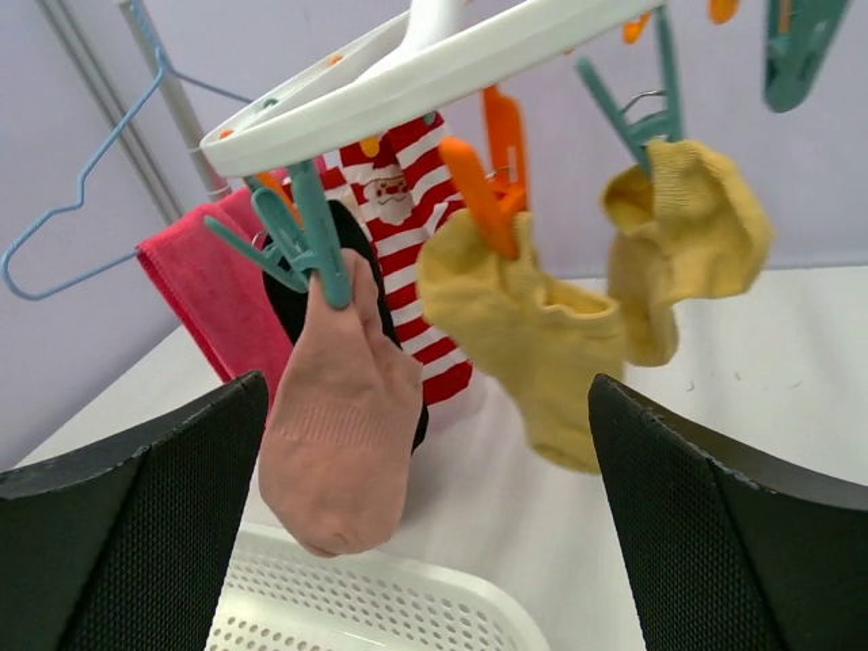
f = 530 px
### Report fingertip-to-black sock @ (x=288, y=304) range. Measure in centimetres. Leave out the unit.
20.8

### Which way is the pale pink sock @ (x=347, y=400) from the fingertips, left or right, and how far (centimetres)? Leave out the unit. Use signs: + is left.
4.1

### which way to nudge the arm for the yellow sock @ (x=540, y=332), left or right
right

### Checking alignment with the teal clip @ (x=784, y=37): does the arm go left or right?
right

